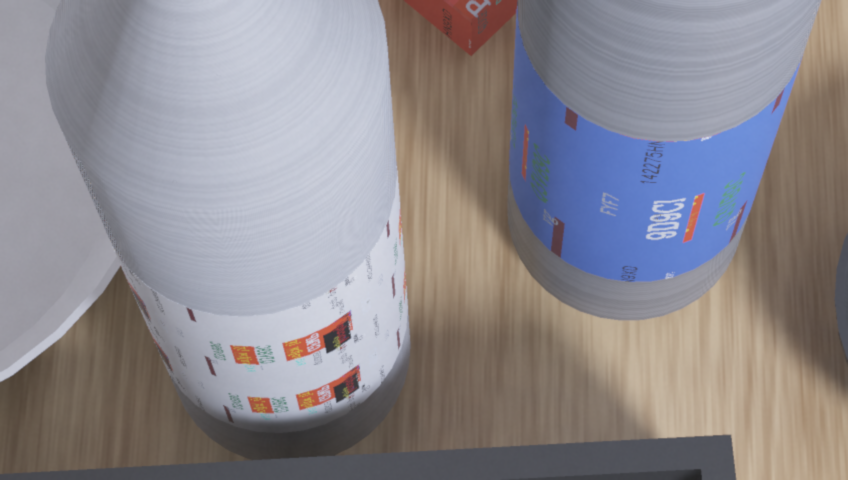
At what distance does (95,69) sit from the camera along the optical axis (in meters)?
0.48

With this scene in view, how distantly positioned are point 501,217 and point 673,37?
0.23 metres

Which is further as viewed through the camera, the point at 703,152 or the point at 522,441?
the point at 522,441

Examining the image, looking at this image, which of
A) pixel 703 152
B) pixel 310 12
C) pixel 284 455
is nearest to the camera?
pixel 310 12

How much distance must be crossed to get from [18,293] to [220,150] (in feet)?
0.89

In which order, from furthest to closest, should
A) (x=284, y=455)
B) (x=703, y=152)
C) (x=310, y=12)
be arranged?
1. (x=284, y=455)
2. (x=703, y=152)
3. (x=310, y=12)

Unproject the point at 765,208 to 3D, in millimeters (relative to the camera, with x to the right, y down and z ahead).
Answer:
(128, -12, 739)

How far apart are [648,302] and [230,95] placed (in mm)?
275

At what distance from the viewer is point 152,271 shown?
54.7cm

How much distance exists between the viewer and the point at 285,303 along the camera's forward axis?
0.56 m

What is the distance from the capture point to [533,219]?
68.4cm

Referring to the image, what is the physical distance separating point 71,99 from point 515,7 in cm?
30.7

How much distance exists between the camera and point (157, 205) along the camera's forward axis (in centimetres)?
49.3

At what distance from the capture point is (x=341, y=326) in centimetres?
59.6

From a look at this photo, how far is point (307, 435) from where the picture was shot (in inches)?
26.58

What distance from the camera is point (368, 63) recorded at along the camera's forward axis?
0.50 m

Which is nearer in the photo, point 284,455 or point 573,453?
point 573,453

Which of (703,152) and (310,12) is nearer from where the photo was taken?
(310,12)

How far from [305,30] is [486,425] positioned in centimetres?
26.8

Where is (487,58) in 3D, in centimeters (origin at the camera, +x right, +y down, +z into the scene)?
(2.5, -7.0, 76.5)

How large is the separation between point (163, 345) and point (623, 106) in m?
0.17

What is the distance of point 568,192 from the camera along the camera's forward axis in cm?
63.7

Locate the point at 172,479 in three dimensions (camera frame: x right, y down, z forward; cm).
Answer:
(-8.0, 7.6, 62.7)
